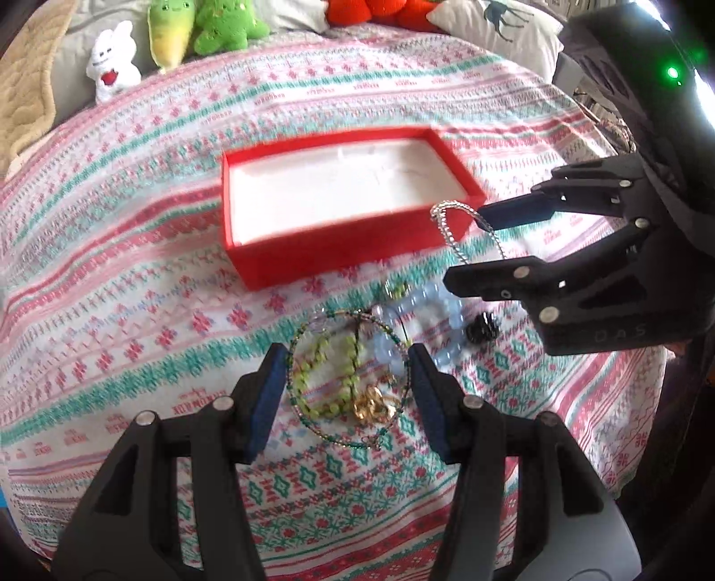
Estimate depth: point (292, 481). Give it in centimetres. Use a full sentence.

In camera coordinates, point (292, 481) has a depth of 13.0 cm.

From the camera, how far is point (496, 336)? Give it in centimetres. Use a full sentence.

Point (496, 336) lies at roughly 17.9 cm from the camera.

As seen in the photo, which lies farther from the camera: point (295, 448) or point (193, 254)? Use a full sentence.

Of point (295, 448) and point (193, 254), the more distant from the viewpoint is point (193, 254).

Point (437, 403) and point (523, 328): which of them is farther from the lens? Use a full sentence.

As for point (437, 403) and point (523, 328), the farther away is point (523, 328).

